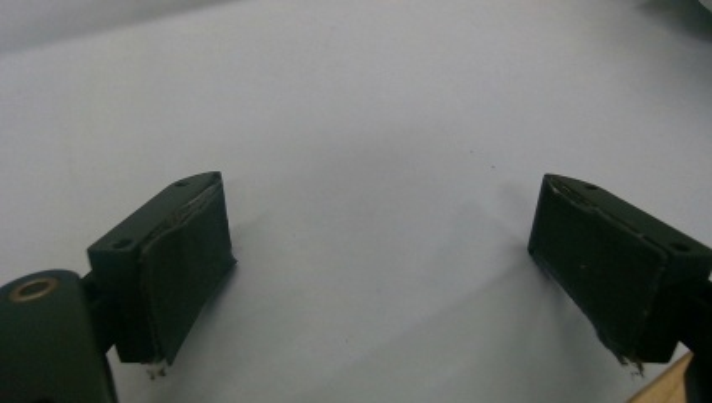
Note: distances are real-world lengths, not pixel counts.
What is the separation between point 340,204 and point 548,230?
57 mm

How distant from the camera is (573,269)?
0.260ft

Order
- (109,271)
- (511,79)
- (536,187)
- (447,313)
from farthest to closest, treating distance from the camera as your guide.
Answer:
(511,79) > (536,187) > (447,313) > (109,271)

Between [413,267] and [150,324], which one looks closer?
[150,324]

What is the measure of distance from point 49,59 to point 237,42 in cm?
7.6

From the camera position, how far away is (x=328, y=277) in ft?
0.326

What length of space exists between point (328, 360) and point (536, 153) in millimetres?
96

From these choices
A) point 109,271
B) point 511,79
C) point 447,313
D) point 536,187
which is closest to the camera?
point 109,271

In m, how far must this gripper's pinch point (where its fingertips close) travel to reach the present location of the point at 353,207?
0.009

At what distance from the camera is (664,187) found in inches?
4.69

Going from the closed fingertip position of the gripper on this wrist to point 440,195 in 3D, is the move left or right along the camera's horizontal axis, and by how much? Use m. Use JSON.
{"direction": "right", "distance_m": 0.022}

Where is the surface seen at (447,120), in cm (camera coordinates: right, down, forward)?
(3.4, -3.0, 13.4)

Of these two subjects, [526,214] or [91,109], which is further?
[91,109]

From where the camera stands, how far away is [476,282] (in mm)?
100

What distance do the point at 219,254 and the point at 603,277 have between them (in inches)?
3.26

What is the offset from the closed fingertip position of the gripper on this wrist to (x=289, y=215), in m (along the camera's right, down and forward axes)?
(-0.025, 0.009, 0.002)

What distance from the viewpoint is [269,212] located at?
0.110 meters

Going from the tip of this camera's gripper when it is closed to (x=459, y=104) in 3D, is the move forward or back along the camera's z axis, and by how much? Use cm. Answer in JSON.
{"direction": "forward", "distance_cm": 3.0}

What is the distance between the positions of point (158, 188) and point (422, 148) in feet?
0.275

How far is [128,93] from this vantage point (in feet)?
0.453

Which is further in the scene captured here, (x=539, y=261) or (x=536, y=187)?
(x=536, y=187)

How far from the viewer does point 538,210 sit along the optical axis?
9.2 cm

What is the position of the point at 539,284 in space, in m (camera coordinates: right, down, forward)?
(0.050, 0.022, 0.098)

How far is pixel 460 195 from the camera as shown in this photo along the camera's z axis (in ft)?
0.378

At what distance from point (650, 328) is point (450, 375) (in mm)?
42

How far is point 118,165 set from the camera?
0.119 m

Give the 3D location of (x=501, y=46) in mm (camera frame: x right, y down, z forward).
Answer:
(64, -68, 159)
